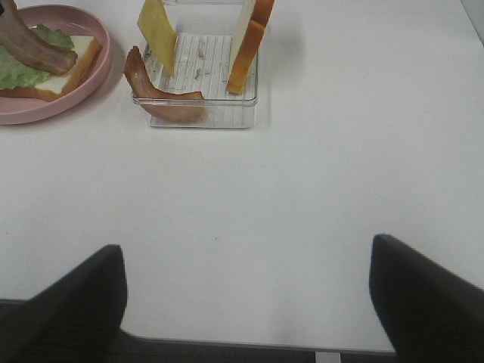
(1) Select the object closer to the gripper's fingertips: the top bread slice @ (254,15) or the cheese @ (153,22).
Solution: the top bread slice
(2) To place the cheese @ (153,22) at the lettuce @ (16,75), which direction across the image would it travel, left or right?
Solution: left
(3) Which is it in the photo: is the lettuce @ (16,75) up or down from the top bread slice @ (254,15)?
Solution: down
